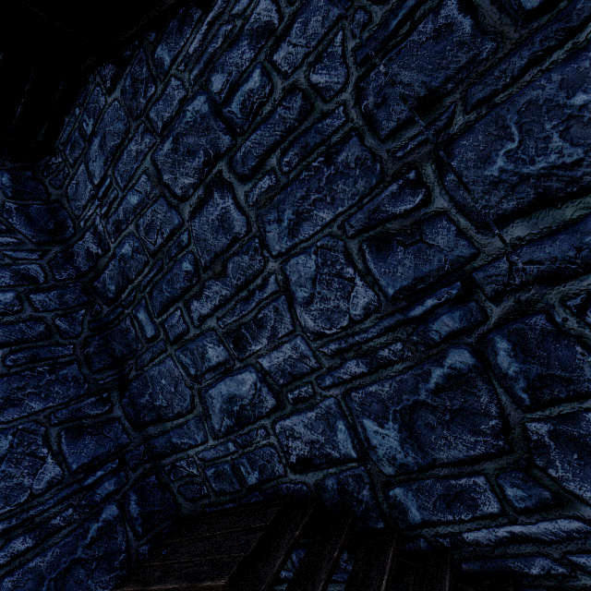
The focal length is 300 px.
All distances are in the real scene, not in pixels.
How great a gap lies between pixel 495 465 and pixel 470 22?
3.00 meters

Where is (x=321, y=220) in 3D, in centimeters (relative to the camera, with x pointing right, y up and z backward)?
(23, 65, -257)

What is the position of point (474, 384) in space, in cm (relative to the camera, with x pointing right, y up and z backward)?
(128, -64, -212)

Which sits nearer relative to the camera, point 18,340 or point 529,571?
point 529,571

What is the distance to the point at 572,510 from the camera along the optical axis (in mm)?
1919

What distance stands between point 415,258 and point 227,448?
2.95 meters

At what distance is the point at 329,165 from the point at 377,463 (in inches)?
101

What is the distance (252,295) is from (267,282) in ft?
0.77

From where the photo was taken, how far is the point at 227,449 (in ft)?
11.4

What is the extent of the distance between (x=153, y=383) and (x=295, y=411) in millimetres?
2253

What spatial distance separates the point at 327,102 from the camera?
243 centimetres

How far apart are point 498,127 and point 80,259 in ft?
17.4

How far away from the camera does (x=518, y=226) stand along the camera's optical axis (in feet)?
6.23

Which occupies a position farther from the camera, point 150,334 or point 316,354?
point 150,334

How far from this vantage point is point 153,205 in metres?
3.65

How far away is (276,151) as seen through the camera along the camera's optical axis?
271 cm

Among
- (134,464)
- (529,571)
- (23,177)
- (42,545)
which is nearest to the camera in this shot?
(529,571)

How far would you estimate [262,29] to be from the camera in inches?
104

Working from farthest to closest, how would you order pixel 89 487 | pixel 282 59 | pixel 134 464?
pixel 134 464 > pixel 89 487 > pixel 282 59

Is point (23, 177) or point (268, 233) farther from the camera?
point (23, 177)

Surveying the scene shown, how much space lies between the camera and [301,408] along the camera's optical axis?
288 cm

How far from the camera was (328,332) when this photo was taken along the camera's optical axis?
265cm

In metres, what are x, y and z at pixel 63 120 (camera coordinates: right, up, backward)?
(-3.52, 2.65, -4.48)
